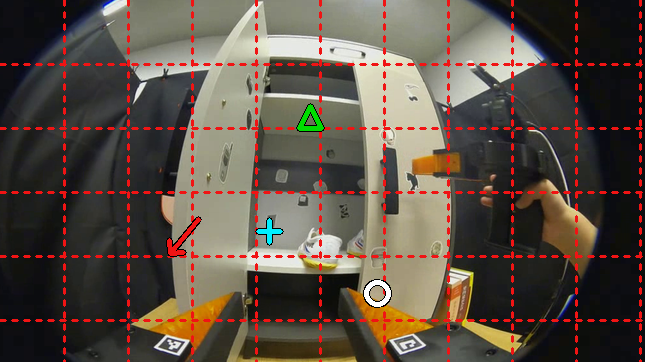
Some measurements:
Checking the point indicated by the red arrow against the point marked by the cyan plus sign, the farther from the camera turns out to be the point indicated by the red arrow.
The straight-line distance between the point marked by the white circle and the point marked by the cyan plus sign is 383 mm.
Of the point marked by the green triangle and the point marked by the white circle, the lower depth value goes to the point marked by the white circle.
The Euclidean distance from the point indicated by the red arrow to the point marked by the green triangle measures 883 mm.
